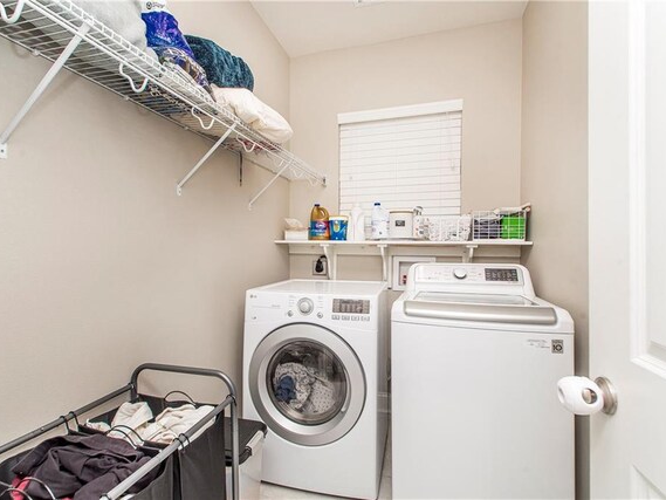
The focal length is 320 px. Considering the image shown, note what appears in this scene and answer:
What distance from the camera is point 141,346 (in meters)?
1.17

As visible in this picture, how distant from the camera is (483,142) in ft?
7.15

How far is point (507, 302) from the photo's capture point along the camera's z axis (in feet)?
4.86

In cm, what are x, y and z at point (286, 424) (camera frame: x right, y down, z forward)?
(-23, 86, 157)

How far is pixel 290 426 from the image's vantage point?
156 cm

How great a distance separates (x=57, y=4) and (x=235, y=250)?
4.14 ft

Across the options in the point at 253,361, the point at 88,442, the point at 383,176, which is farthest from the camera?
the point at 383,176

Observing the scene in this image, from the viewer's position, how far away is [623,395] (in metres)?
0.52

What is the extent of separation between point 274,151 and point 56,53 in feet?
3.07

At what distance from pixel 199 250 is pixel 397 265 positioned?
135 centimetres

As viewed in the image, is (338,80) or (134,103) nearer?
(134,103)

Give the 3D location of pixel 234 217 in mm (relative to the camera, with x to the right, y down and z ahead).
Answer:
(-556, -184, 1787)

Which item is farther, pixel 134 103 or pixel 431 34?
pixel 431 34

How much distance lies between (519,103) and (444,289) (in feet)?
4.45

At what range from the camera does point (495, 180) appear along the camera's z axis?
7.09 ft

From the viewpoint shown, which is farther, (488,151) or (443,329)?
(488,151)

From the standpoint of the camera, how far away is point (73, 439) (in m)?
0.76

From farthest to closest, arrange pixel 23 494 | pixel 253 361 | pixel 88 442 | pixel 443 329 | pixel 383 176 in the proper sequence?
pixel 383 176 → pixel 253 361 → pixel 443 329 → pixel 88 442 → pixel 23 494

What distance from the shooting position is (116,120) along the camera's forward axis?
108 centimetres

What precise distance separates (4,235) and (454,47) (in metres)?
2.58

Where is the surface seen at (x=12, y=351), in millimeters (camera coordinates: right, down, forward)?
(-802, 255, 778)

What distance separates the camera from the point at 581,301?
1.28 meters

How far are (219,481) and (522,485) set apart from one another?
3.74 ft
